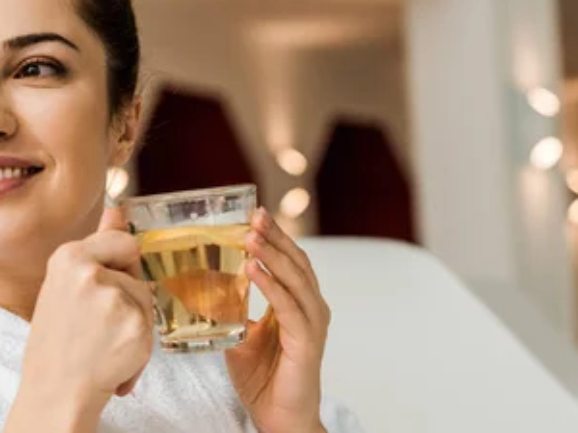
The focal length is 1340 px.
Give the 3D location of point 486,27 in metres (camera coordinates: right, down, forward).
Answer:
(0.93, -0.89, 6.41)

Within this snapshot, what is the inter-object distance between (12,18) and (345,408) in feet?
1.72

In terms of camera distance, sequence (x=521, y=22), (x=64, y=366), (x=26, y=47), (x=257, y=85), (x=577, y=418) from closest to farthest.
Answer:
(x=64, y=366) → (x=26, y=47) → (x=577, y=418) → (x=521, y=22) → (x=257, y=85)

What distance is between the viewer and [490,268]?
21.3 ft

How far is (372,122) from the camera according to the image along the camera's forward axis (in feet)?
32.0

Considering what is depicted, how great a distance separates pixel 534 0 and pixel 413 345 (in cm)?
516

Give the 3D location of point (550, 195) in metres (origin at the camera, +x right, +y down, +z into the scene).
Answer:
(1.27, -0.10, 6.62)

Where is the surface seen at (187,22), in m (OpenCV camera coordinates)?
(-0.57, -1.10, 7.59)

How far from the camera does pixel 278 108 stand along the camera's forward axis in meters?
8.58

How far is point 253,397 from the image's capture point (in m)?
1.15

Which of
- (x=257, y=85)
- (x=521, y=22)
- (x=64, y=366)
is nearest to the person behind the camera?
(x=64, y=366)

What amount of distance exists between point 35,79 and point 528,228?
562cm

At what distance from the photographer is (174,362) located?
1188 mm

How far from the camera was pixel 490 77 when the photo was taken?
21.1ft

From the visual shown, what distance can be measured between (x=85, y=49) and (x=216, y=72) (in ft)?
22.7

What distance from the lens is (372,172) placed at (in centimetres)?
959

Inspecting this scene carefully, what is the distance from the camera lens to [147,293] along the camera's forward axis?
2.99 feet

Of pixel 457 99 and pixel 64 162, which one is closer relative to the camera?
pixel 64 162

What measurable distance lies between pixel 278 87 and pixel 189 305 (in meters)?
7.70

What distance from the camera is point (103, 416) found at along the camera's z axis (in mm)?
1062

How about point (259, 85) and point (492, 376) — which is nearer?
point (492, 376)

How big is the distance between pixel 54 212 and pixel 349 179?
8.47 meters

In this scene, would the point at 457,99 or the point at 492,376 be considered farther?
the point at 457,99
